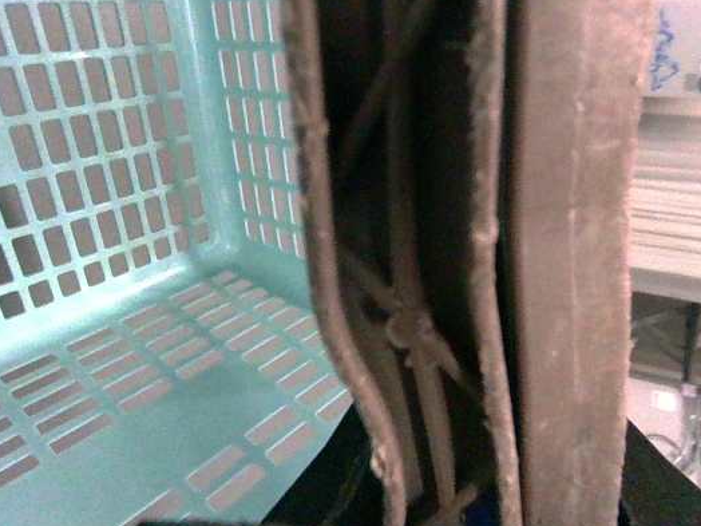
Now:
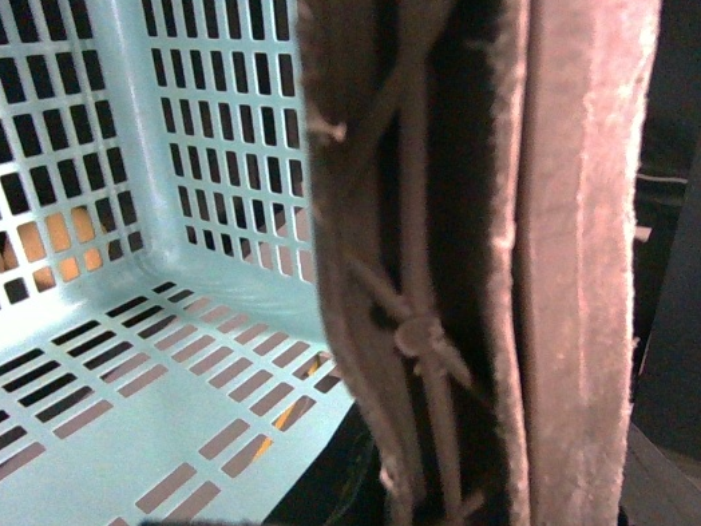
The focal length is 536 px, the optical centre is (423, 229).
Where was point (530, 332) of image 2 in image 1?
moved
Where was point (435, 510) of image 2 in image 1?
moved
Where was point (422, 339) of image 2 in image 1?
moved
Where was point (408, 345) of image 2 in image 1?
moved
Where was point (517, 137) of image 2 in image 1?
moved
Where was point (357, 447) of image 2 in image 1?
on the gripper
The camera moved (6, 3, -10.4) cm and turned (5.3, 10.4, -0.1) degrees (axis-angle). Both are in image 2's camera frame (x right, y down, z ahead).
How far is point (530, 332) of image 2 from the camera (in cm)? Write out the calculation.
Match in image 1: it moved, so can't triangulate
Estimated depth ≈ 7.8 cm
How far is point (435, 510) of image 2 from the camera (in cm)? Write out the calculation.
Match in image 1: it moved, so can't triangulate
Estimated depth ≈ 7.6 cm
